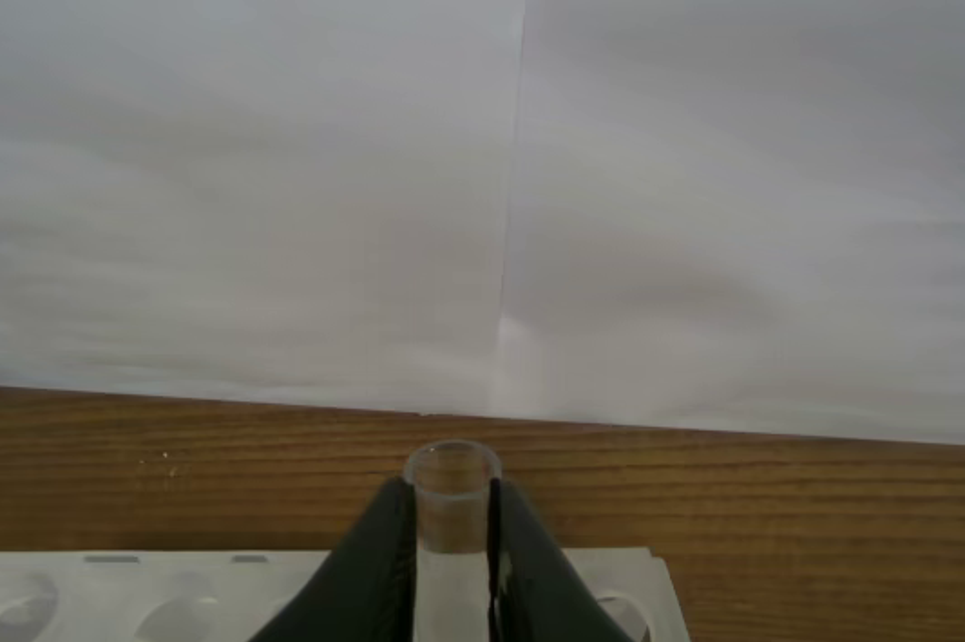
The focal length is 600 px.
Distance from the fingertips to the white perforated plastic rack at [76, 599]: 8.0 cm.
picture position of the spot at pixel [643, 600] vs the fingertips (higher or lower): Lower.
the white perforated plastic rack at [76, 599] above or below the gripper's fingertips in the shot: Below.
